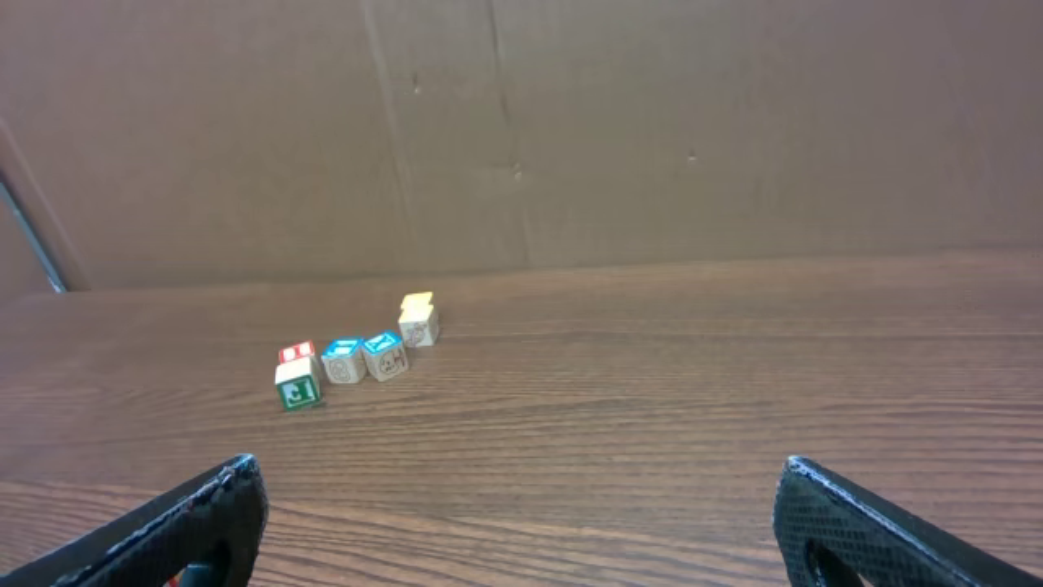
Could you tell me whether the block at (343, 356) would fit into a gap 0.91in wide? no
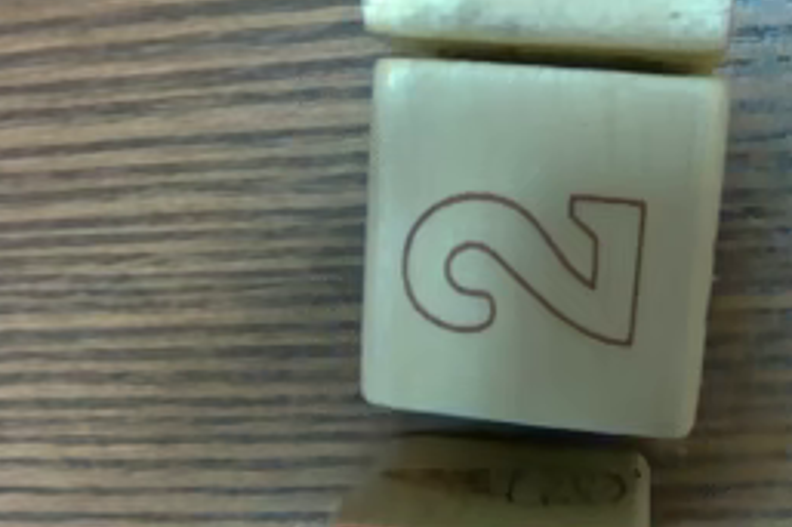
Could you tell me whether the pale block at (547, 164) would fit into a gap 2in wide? yes
